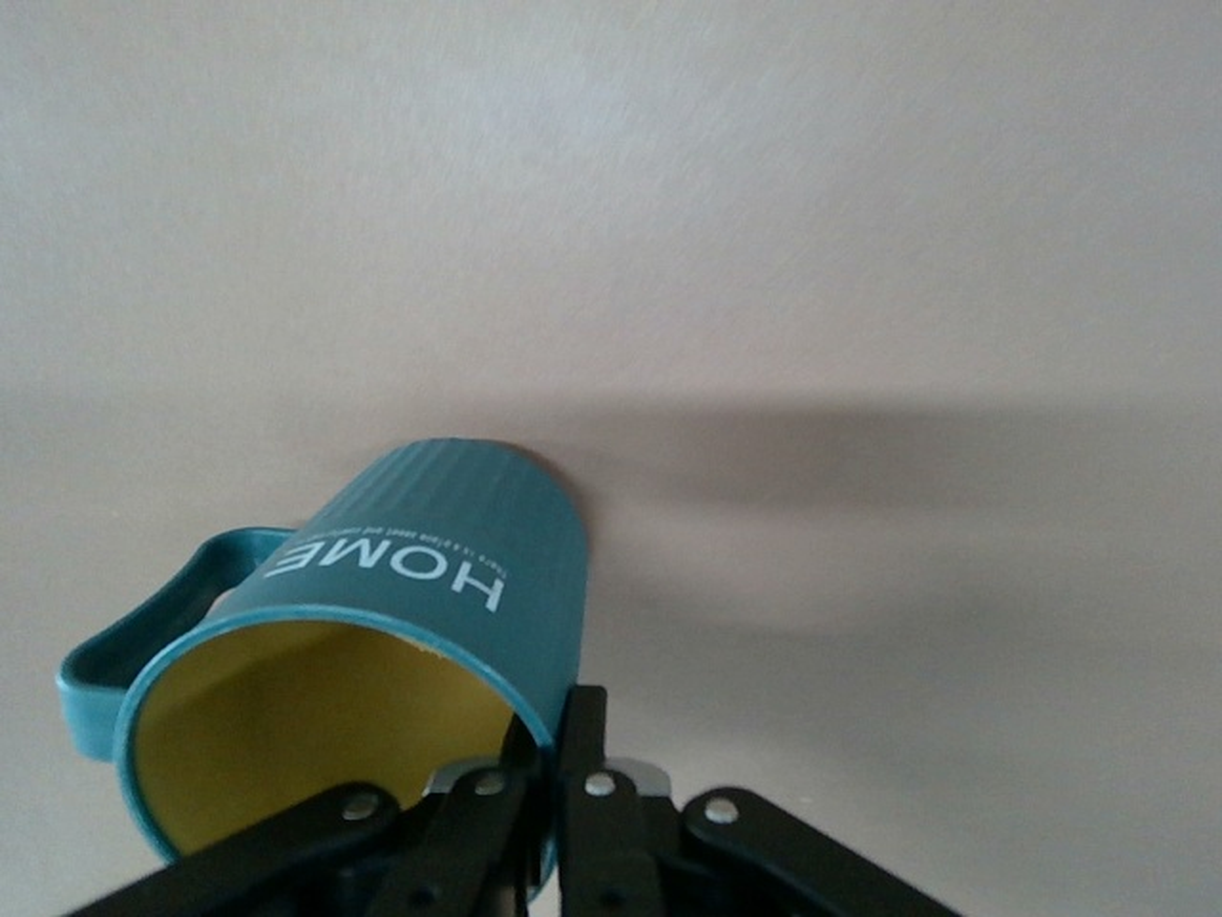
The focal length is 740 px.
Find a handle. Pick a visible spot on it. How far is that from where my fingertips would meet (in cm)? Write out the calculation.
Where the fingertips would meet: at (567, 730), depth ≈ 16.4 cm
Handle: at (100, 669), depth ≈ 16.9 cm
Ahead = object depth − fingertip depth = 16.9 − 16.4 = 0.5 cm
Right of the fingertips ≈ -10.8 cm
Down from the fingertips ≈ -1.2 cm
Distance = √(ahead² + right² + down²) = √(0.5² + (-10.8)² + (-1.2)²) = 10.9 cm
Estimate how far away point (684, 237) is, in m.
0.196
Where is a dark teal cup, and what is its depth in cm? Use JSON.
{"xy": [256, 650], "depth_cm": 17.2}
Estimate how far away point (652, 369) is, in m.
0.206
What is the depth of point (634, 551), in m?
0.220
